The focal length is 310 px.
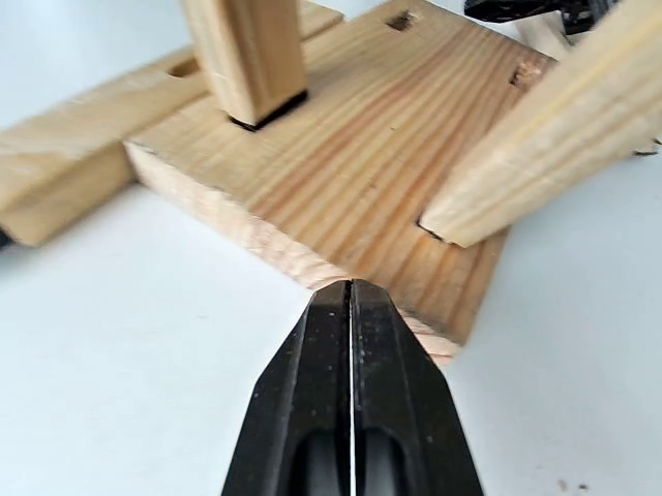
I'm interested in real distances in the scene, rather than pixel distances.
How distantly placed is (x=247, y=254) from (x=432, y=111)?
0.415 ft

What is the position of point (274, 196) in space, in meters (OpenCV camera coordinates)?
(-0.027, -0.029, 0.126)

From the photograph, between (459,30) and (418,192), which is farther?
(459,30)

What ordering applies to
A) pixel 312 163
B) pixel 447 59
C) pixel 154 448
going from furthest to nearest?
pixel 447 59, pixel 312 163, pixel 154 448

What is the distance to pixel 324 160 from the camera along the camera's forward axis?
139 millimetres

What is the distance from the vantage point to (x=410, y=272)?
0.394 feet

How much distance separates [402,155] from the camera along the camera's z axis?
0.493ft

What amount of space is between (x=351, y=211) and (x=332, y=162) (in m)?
0.03

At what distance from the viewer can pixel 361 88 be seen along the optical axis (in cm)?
16.9

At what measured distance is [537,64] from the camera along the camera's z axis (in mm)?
225

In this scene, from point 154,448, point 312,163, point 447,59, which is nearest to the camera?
point 154,448

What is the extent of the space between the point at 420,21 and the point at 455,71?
0.07 metres

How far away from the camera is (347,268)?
0.12 metres

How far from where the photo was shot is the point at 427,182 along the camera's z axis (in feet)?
0.47

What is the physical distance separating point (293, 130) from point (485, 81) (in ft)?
0.46

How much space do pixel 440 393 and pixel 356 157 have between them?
113 mm

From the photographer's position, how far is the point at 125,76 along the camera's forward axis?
158 millimetres

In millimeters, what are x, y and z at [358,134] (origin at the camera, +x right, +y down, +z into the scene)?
(8, -64, 150)

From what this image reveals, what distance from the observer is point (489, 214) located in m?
0.11

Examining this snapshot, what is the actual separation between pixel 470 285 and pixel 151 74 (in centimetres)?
18.6

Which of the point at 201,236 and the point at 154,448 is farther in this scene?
the point at 201,236

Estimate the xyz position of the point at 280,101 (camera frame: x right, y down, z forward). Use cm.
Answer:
(-2.8, -7.7, 14.5)
